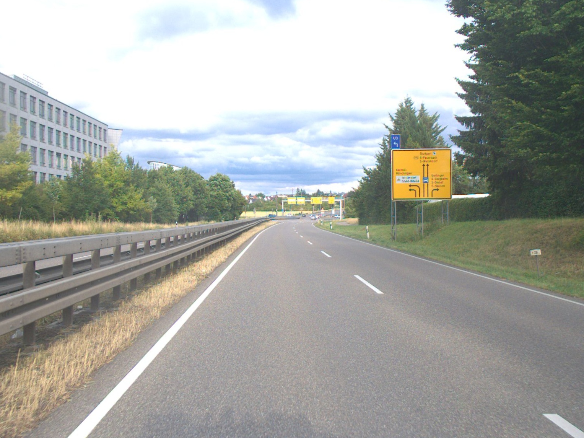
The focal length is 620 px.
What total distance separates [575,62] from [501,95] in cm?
596

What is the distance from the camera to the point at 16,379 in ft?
18.0

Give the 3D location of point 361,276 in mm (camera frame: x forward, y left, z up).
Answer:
(16087, -1813, -1433)

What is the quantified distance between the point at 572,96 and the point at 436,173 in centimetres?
2275

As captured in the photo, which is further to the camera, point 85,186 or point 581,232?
point 85,186

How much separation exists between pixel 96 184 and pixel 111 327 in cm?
6773

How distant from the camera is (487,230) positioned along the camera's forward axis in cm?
3213

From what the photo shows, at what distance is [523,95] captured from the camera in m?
19.9

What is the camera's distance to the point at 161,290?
11910 mm

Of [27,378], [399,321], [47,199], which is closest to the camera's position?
[27,378]

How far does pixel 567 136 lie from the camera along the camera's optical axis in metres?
19.1

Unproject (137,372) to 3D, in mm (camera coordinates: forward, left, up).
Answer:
(6054, 1519, -1433)

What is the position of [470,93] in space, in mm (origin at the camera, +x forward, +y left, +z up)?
(44160, -12758, 8544)

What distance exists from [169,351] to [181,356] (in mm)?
341

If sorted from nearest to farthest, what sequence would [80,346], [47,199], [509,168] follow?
[80,346] → [509,168] → [47,199]

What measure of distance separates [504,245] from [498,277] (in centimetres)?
1106

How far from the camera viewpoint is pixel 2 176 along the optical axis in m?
43.1

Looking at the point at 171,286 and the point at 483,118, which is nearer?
the point at 171,286

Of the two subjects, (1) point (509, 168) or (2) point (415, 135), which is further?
(2) point (415, 135)

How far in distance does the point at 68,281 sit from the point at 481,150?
4060 cm

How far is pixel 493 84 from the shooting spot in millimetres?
21619

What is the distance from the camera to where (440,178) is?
1626 inches

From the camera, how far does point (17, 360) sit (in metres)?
6.43
